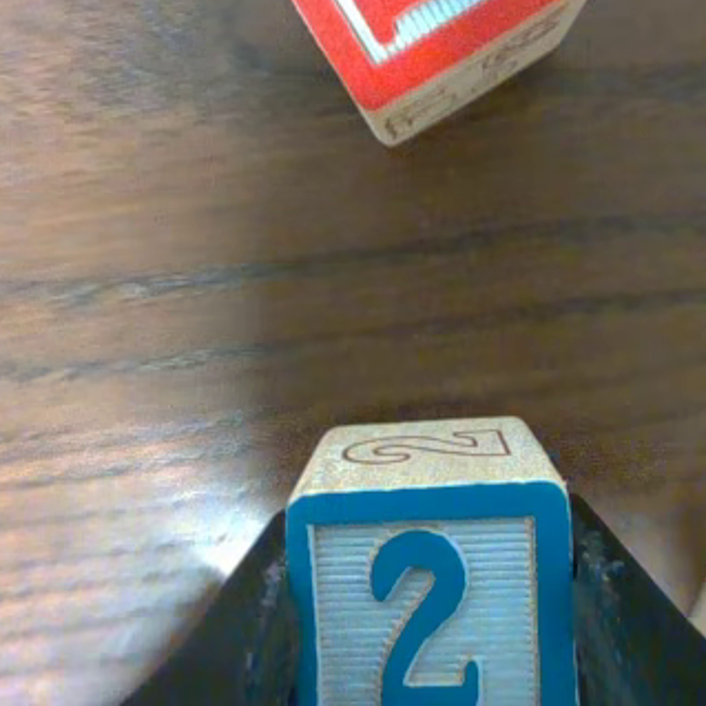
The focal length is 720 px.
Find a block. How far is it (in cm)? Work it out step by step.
Pixel: (430, 505)
Edge pixels: (291, 569), (572, 560)
Size in pixels = sqrt((572 - 291)**2 + (569 - 560)**2) = 281 px
Physical size ~ 3.0 cm
Depth = focal length * physical size / size in pixels = 720 * 3.0 / 281 = 7.7 cm
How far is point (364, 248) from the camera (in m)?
0.11
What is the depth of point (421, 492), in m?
0.08
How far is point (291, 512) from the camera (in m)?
0.08
